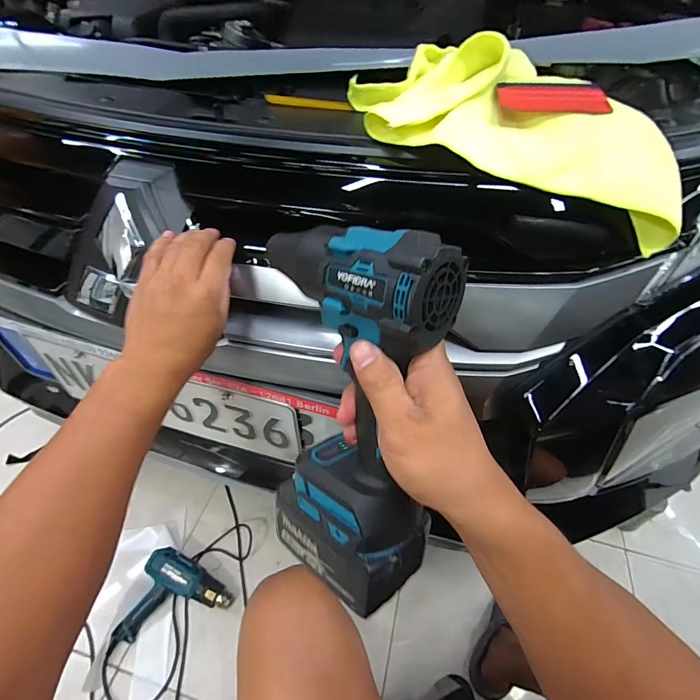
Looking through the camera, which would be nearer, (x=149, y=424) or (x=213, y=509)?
(x=149, y=424)

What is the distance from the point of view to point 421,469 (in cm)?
20.6

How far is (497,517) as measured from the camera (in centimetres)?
20.8

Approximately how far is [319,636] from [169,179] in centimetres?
53.0

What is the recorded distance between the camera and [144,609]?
0.94 m

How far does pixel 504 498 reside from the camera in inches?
8.40

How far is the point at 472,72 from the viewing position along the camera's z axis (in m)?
0.39

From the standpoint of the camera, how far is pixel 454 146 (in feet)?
1.12

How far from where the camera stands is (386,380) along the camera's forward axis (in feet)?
0.72

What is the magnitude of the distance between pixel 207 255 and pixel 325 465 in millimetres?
210

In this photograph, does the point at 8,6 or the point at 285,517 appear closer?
the point at 285,517

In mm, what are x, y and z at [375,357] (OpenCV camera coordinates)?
(16, 4, 229)

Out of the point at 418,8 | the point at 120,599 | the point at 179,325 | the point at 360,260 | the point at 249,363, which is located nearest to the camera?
the point at 360,260

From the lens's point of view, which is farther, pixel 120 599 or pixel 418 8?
pixel 120 599

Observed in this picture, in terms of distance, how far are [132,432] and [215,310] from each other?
0.12 m

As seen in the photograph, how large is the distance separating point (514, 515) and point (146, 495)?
4.130ft

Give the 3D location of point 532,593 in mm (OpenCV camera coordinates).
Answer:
(105, 140, 218)

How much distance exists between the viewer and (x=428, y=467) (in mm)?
205

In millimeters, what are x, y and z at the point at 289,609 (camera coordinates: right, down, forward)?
(-72, 306, 453)

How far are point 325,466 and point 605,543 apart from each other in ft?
3.78

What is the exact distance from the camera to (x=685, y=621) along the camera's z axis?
0.97 metres

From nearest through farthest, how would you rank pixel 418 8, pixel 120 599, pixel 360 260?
pixel 360 260, pixel 418 8, pixel 120 599

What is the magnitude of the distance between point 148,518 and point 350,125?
120.4cm
